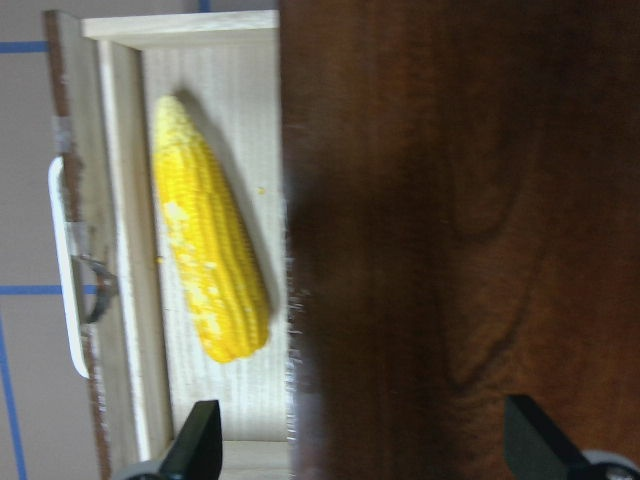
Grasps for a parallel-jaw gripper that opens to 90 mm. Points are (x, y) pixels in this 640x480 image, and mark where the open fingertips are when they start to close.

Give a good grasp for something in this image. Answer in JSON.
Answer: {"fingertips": [[164, 238], [257, 216]]}

